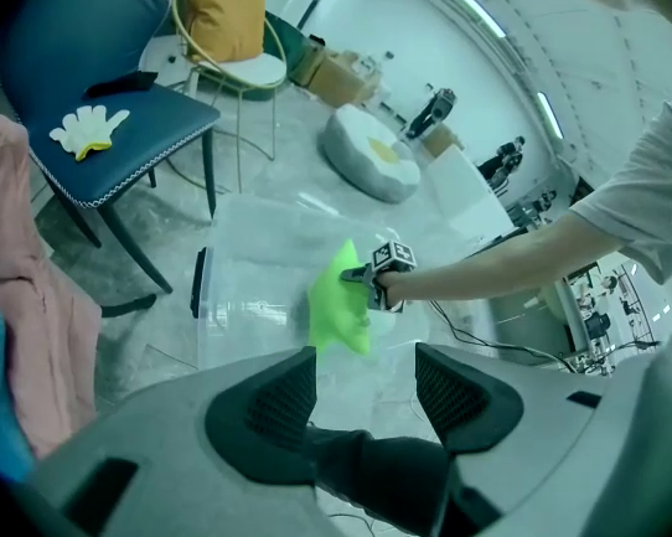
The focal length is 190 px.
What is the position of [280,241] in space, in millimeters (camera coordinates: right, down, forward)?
(-184, -89, 617)

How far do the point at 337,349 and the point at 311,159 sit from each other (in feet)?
3.67

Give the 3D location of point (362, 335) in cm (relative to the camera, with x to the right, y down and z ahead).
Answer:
(6.5, 17.2, 46.4)

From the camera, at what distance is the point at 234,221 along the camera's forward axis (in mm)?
496

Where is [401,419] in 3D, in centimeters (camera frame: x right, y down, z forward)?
(25.8, 66.0, 66.3)

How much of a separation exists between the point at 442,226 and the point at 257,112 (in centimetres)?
191.4

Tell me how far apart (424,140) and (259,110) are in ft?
12.71

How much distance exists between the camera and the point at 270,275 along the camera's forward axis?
0.70 metres

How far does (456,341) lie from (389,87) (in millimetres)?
4704

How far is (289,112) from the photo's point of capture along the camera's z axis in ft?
4.15

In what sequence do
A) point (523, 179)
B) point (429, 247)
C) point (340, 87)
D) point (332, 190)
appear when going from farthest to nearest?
point (523, 179), point (340, 87), point (429, 247), point (332, 190)

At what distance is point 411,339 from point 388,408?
0.35m

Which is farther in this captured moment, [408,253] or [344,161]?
[344,161]

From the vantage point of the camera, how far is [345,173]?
45.28 inches

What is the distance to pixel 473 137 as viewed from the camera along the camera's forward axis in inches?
119.89

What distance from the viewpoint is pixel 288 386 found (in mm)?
72

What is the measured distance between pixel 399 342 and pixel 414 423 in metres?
0.39

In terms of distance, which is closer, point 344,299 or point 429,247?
point 344,299

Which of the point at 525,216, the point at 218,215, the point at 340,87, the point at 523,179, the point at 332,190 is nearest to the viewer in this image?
the point at 218,215

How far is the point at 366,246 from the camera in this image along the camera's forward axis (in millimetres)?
721

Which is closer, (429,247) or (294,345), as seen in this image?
(294,345)

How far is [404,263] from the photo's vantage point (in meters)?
0.39

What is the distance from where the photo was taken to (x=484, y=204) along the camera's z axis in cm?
155.6
